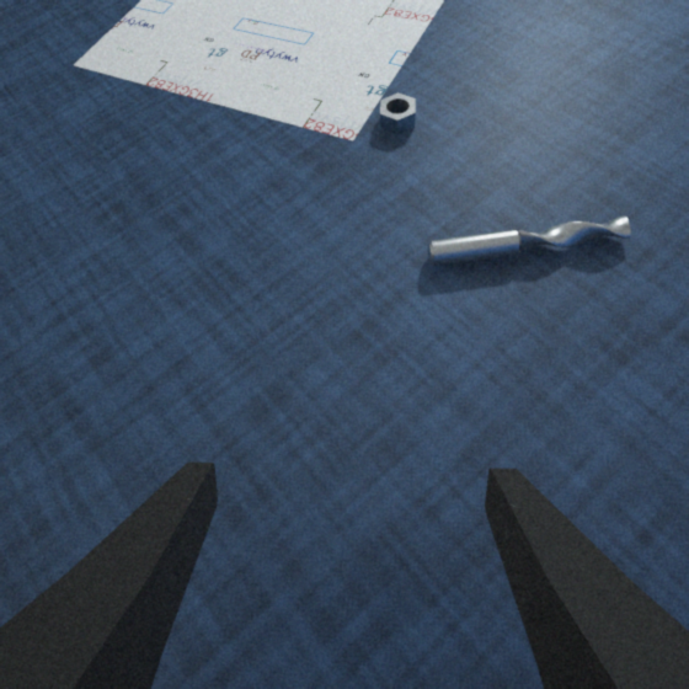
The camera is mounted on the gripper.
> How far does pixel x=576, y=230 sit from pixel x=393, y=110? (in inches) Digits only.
5.0
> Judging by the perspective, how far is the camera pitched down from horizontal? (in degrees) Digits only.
62
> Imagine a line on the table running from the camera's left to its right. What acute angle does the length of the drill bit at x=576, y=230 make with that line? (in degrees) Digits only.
6
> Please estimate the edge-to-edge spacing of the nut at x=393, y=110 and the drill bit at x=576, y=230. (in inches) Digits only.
3.3
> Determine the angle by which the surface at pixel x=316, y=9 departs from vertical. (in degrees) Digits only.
90
